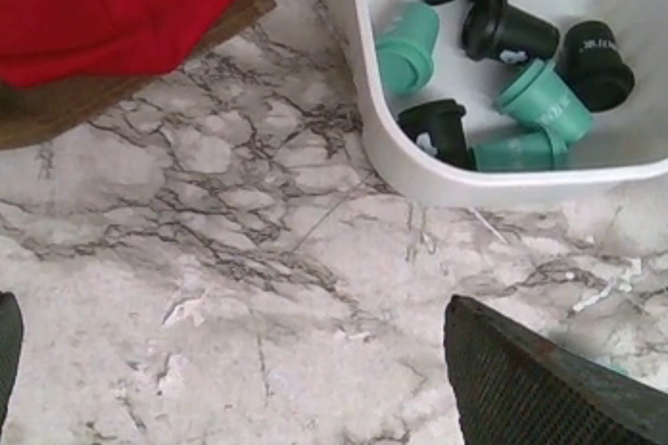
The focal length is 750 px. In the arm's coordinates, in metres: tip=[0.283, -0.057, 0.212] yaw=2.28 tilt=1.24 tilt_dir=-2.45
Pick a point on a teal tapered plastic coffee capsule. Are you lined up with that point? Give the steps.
Teal tapered plastic coffee capsule: pixel (538, 100)
Going straight down, the gripper lands at: (197, 417)
Gap right in the picture ~ 0.168 m
Gap up in the picture ~ 0.153 m
Picture right, in the arm's axes = (cos(yaw), sin(yaw)) = (cos(2.28), sin(2.28)) = (-0.651, 0.759)
Picture up, in the arm's axes = (-sin(yaw), cos(yaw)) = (-0.759, -0.651)
Move = gap right * picture right + gap up * picture up = 0.168 * (-0.651, 0.759) + 0.153 * (-0.759, -0.651) = (-0.225, 0.028) m
Goal = tip + move = (0.283, -0.057) + (-0.225, 0.028) = (0.058, -0.029) m
Distance to move = sqrt((-0.225)**2 + 0.028**2) = 0.227 m
Lined up (within 0.02 m)? 0.227 >= 0.02, so no
